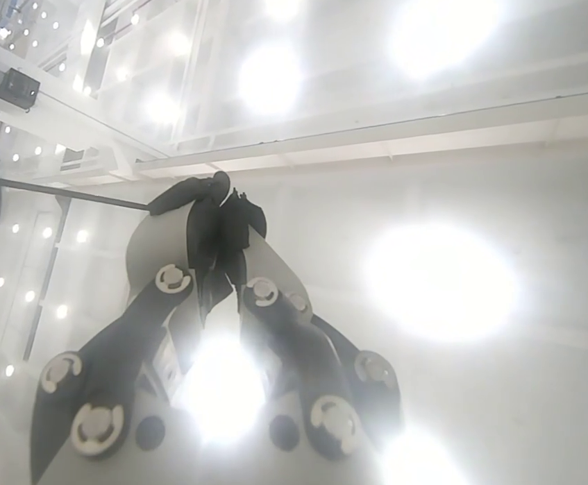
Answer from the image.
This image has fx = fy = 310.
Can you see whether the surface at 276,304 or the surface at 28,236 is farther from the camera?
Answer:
surface at 28,236
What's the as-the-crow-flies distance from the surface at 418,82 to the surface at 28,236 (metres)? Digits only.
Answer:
5.83
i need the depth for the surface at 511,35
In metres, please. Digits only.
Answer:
2.15
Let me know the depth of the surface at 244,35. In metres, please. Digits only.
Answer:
3.22
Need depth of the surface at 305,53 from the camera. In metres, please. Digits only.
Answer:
2.88
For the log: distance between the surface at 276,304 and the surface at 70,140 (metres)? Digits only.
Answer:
3.71
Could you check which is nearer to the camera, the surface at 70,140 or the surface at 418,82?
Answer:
surface at 418,82
